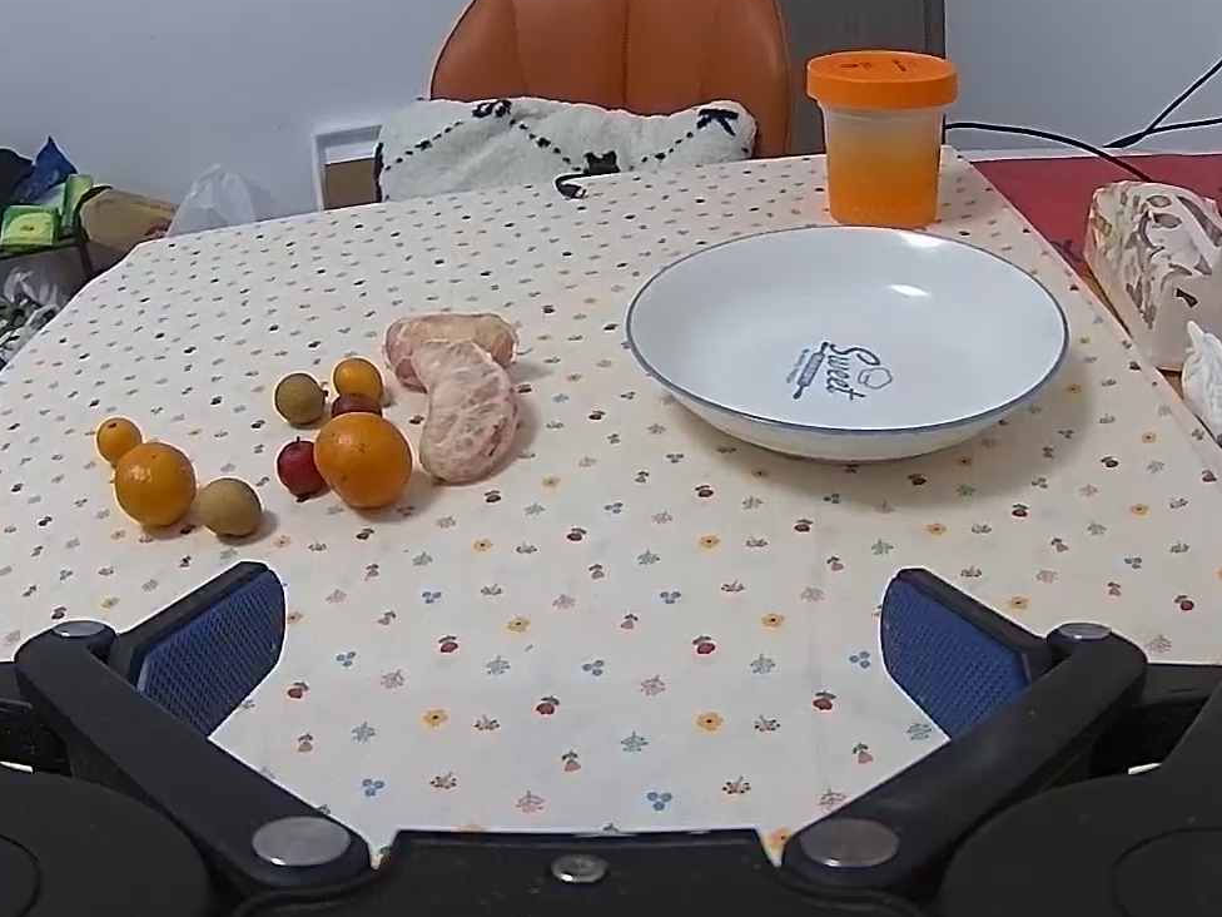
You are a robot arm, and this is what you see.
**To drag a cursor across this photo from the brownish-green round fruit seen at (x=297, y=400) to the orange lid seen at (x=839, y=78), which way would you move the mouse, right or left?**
Right.

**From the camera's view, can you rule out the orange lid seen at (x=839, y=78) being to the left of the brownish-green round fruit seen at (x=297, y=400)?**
Yes.

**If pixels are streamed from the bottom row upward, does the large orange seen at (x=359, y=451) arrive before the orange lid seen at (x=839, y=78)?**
Yes.

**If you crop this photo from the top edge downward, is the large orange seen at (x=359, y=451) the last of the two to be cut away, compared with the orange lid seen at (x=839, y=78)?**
Yes.

